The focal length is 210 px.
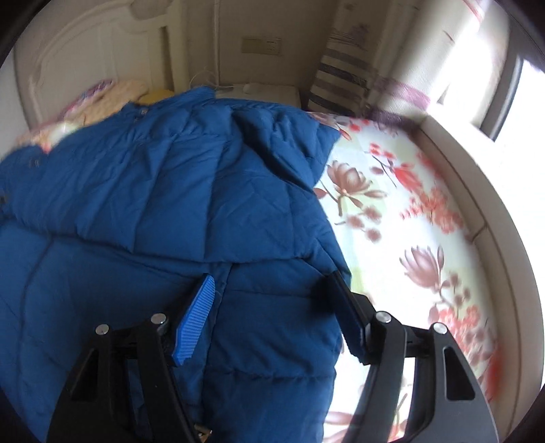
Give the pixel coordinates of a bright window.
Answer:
(510, 77)

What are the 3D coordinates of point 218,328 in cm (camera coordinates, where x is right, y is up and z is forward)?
(-2.7, -5.3, 9.5)

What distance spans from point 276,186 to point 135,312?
0.397 feet

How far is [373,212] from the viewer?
0.575 ft

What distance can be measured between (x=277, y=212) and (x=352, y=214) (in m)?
0.077

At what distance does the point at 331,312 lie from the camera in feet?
0.338

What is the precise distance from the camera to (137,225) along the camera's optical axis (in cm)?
12.2

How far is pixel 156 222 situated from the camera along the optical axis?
123 mm

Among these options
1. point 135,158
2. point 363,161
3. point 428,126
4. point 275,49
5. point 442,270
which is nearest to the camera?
point 442,270

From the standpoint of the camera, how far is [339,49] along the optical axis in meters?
0.465

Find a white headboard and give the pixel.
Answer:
(85,62)

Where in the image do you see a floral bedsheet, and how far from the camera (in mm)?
(418,238), 161 mm

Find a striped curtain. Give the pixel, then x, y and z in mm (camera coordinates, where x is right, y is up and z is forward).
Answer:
[344, 77], at (225, 455, 512)

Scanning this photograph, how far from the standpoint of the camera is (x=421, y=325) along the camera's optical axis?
0.114 metres

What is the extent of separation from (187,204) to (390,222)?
0.168 metres

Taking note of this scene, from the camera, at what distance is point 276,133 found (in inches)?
6.77

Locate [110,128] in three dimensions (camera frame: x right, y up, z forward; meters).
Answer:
(-0.252, 0.149, 0.230)

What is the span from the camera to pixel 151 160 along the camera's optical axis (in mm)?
162

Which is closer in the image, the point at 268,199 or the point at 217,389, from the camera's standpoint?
the point at 217,389

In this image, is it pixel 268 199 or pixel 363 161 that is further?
pixel 363 161

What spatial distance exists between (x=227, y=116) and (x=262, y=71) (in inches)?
32.63
